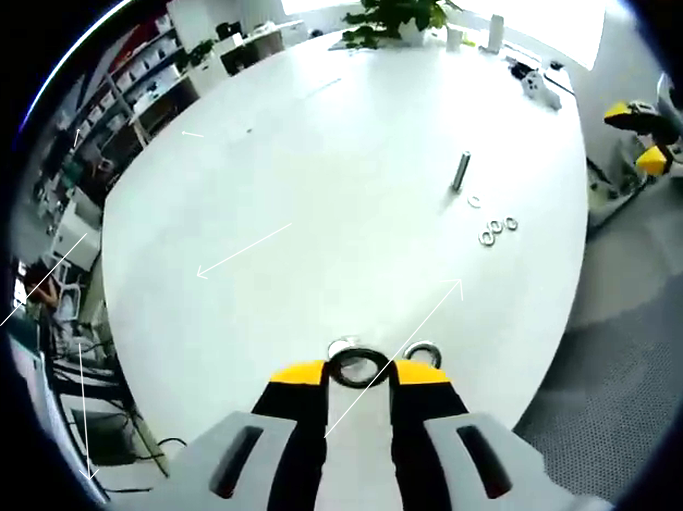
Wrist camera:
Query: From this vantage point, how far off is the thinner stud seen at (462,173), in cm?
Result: Estimated at 21.4 centimeters.
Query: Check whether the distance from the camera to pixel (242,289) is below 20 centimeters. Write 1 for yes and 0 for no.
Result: 0
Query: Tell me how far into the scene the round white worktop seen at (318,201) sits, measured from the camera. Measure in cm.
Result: Roughly 26.8 centimeters from the viewpoint.
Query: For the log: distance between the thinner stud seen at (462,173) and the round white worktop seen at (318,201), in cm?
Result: Estimated: 16.8 centimeters.
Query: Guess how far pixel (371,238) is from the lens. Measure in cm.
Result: It's roughly 23.6 centimeters from the lens.
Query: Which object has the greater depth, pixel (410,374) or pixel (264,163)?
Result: Pixel (264,163).
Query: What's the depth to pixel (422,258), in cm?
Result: About 21.8 centimeters from the camera.
